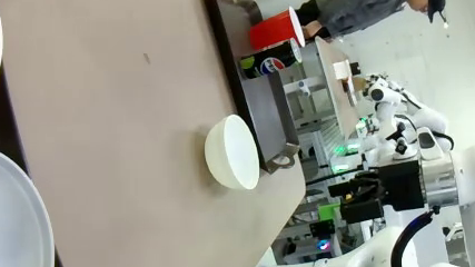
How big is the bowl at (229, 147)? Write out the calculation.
True span: about 10.5 cm
Edge pixels: (220, 121), (243, 189)
Apparent span = sqrt((243 - 220)^2 + (189 - 121)^2) = 72 px
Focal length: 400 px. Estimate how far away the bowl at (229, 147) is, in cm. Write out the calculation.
Depth = focal length * true span / apparent span = 400 * 10.5 / 72 = 58.3 cm
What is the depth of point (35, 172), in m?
0.32
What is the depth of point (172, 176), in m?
0.53
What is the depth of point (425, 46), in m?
3.83
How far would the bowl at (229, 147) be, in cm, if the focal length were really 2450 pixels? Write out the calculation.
Depth = focal length * true span / apparent span = 2450 * 10.5 / 72 = 357.3 cm
